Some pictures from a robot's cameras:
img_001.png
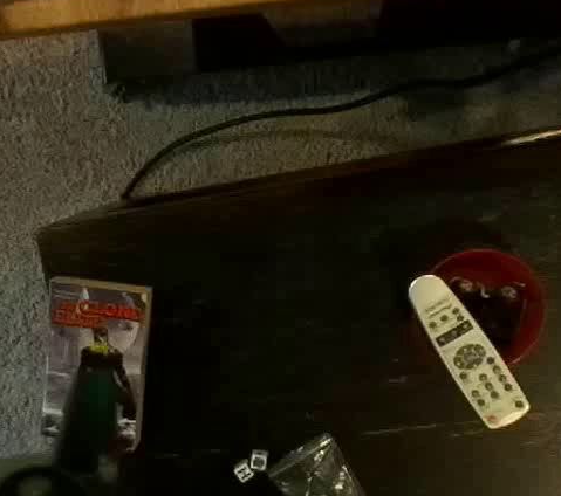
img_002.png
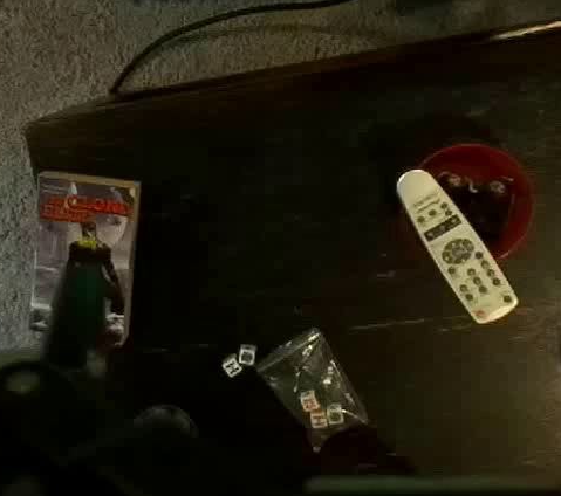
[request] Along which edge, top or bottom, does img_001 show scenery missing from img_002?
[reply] Top
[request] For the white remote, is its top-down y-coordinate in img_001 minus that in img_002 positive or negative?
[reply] Positive
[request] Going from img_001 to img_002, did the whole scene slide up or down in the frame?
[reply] Up
